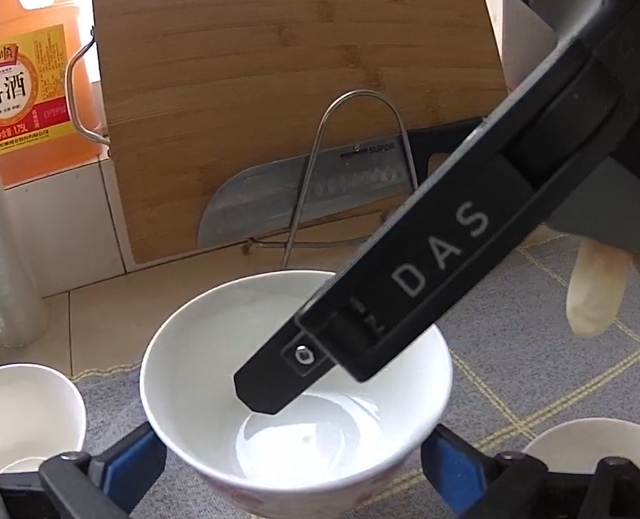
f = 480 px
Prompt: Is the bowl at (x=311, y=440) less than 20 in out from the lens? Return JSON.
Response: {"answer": true}

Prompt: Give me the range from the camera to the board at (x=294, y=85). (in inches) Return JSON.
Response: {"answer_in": 13.2}

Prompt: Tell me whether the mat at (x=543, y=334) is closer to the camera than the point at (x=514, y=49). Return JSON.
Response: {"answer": true}

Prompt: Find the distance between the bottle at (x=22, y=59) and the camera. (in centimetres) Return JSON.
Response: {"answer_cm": 29.1}

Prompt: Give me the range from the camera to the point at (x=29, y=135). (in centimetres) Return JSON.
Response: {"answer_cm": 31.9}

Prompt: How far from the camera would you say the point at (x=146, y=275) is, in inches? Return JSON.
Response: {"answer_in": 15.7}

